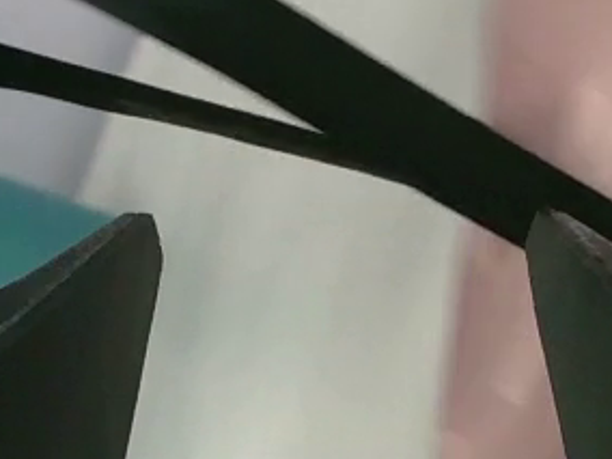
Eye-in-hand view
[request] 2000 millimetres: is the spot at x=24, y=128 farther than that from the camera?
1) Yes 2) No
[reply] 2
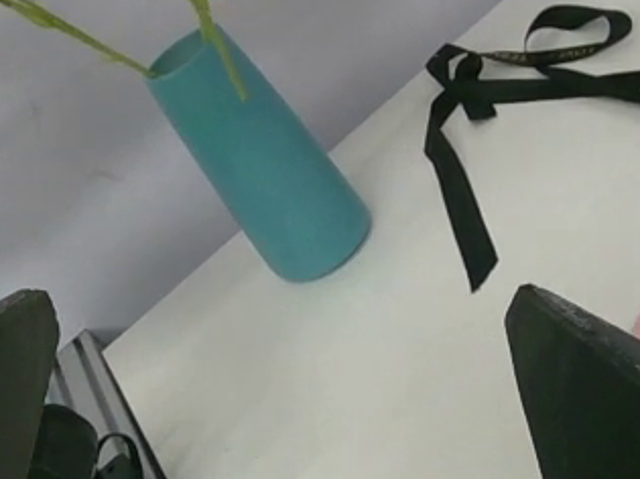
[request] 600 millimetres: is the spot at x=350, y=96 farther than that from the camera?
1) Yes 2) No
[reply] 1
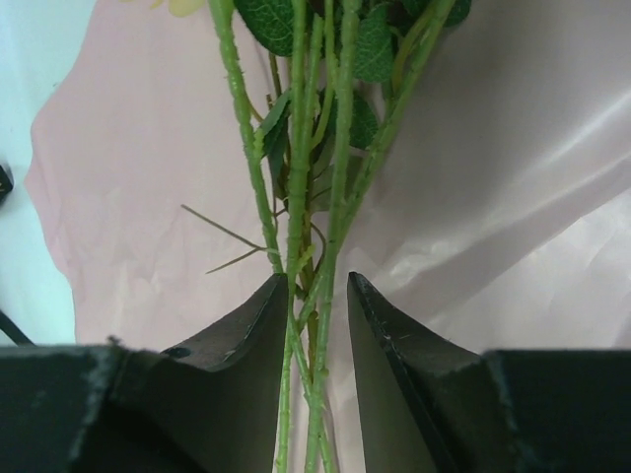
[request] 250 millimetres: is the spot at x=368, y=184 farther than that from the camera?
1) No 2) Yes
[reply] 1
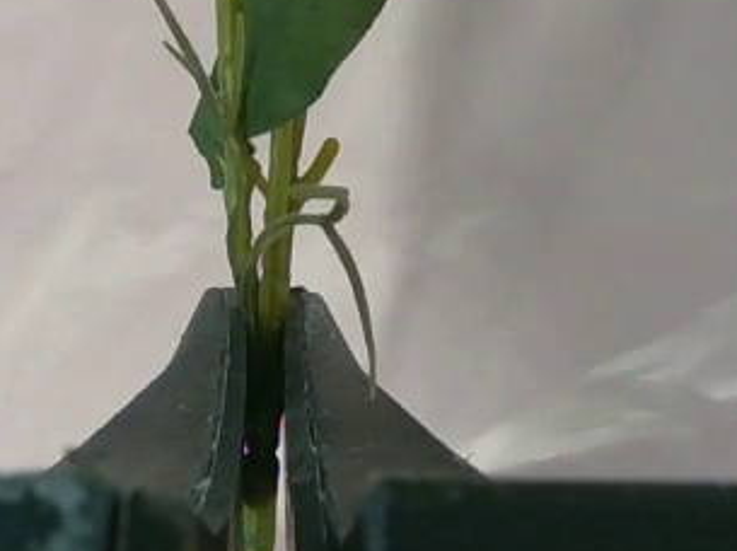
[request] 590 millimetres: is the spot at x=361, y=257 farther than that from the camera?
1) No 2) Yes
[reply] 1
